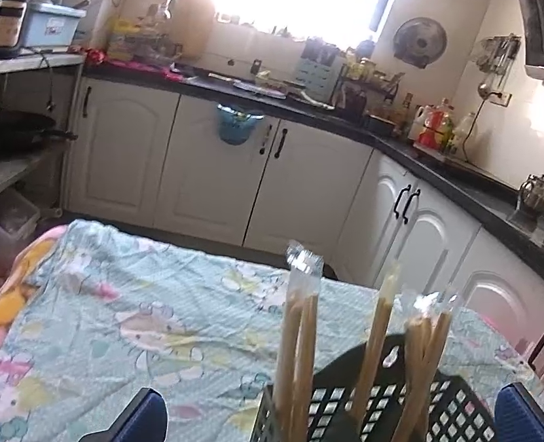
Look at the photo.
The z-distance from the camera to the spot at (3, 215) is 1102 millimetres.
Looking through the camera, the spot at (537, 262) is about 677 millimetres away.
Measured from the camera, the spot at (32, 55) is 998 millimetres away.
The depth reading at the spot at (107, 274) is 490 millimetres.
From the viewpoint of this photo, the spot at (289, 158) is 1654 millimetres away.
